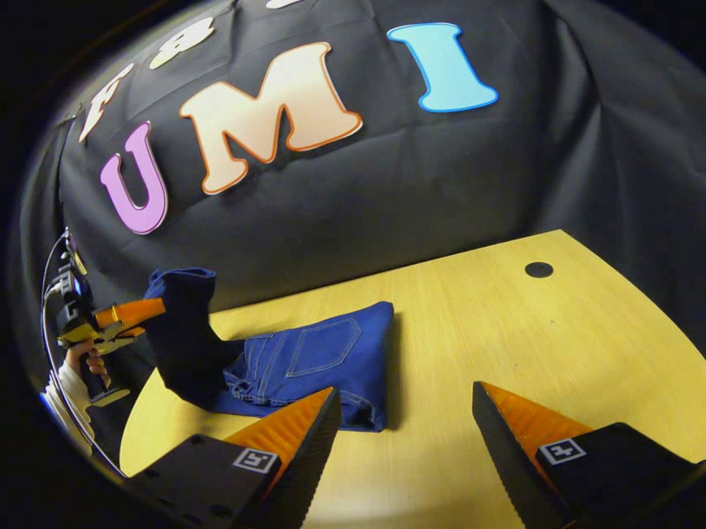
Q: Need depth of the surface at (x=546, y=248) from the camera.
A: Approximately 0.474 meters.
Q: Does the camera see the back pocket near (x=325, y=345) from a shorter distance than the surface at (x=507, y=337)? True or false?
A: false
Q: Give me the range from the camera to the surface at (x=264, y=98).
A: The surface at (x=264, y=98) sits about 0.448 meters away.
